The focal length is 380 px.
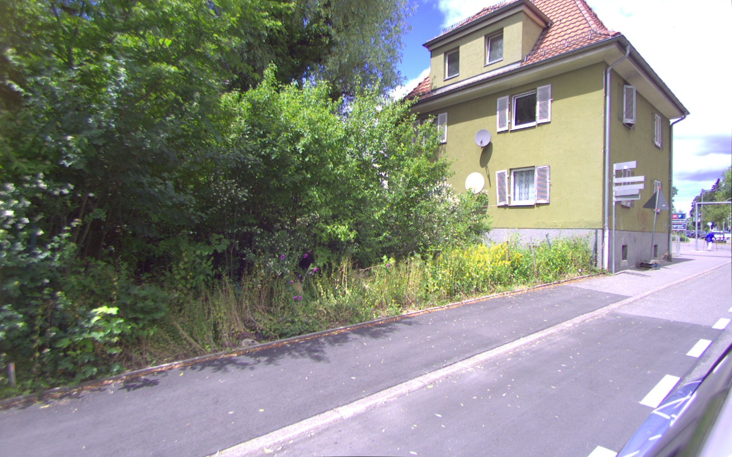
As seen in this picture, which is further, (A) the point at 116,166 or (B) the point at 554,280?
(B) the point at 554,280

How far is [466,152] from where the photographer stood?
15.7 meters

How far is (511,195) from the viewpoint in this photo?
14.2 meters

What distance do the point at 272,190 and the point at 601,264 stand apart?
10.8 metres

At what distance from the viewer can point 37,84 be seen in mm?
3243

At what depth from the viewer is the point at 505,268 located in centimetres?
881

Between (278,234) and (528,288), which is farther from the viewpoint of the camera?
(528,288)

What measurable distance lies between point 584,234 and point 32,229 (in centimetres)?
1317

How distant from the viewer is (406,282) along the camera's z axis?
6.96 m

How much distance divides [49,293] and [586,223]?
1339cm

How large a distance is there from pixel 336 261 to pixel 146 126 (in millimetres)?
3496

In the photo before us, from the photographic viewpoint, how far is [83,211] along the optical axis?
14.4 feet

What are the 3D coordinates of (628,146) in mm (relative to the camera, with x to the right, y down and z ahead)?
(9380, -2636, 13278)

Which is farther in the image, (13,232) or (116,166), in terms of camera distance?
(116,166)

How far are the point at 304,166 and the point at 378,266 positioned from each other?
6.96 feet

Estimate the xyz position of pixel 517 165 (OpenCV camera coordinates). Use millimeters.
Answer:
(5789, -2101, 14026)

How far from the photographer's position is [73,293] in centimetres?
442

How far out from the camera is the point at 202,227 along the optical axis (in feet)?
21.1

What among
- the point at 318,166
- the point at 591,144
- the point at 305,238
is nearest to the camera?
the point at 318,166

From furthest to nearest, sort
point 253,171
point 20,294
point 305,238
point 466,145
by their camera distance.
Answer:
1. point 466,145
2. point 305,238
3. point 253,171
4. point 20,294

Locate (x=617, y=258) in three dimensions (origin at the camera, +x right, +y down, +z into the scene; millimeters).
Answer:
(8000, 1021, 11804)

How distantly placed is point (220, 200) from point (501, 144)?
11977mm

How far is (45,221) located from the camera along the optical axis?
3663mm
